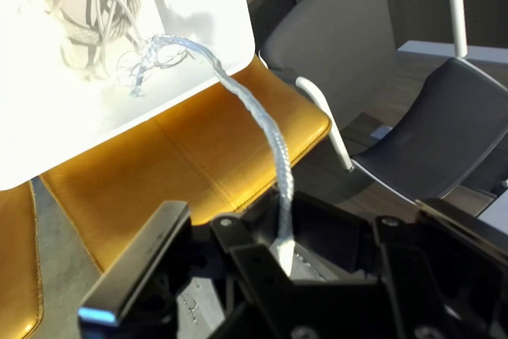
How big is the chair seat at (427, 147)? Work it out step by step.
Physical size ~ 41.9 cm
Endpoints: (390, 188), (492, 78)
Size in the image = sqrt((492 - 390)**2 + (188 - 78)**2) = 150 px
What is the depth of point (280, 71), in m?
1.002
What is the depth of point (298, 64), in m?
1.040
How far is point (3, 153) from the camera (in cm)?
42.4
